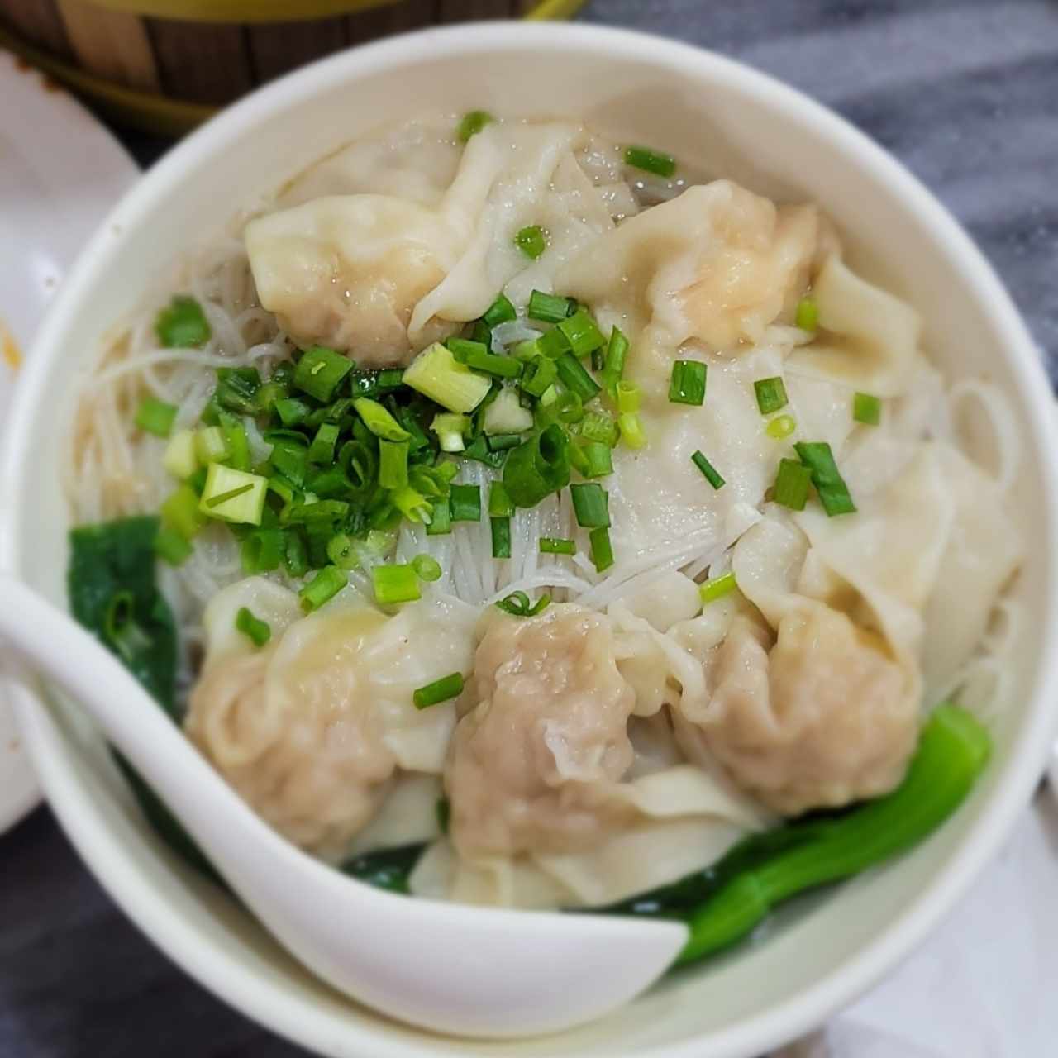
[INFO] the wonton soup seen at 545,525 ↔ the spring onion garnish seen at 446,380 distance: 31 mm
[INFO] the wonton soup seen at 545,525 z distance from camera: 289 mm
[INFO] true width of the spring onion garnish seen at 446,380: 8 mm
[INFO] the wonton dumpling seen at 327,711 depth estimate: 270 mm
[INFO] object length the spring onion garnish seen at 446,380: 14 mm
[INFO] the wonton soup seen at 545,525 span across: 161 mm
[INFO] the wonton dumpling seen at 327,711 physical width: 41 mm
